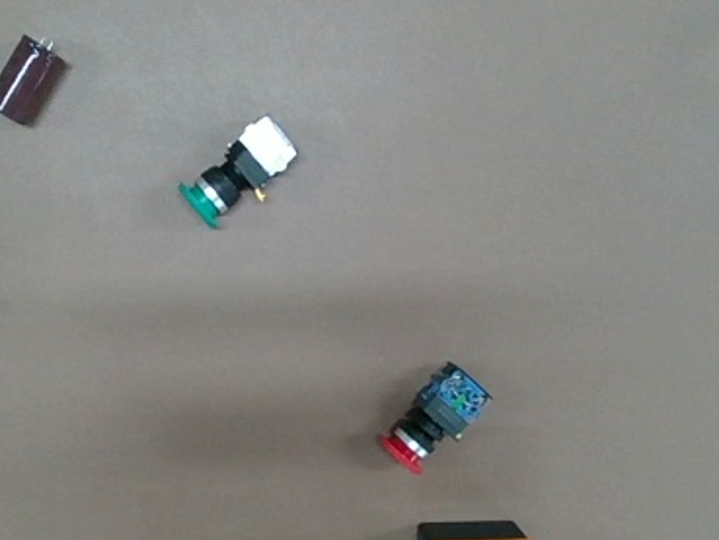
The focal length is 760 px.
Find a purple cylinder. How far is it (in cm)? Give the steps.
Position in the image: (20, 92)
Edges: (6, 116), (48, 44)
Size in pixels = √((48 - 6)² + (116 - 44)²) = 83 px
Real size ≈ 5.4 cm
Depth = focal length · real size / size in pixels = 760 · 5.4 / 83 = 49.4 cm
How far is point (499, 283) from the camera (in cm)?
54.0
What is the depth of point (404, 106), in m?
0.52
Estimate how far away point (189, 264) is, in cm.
53.4
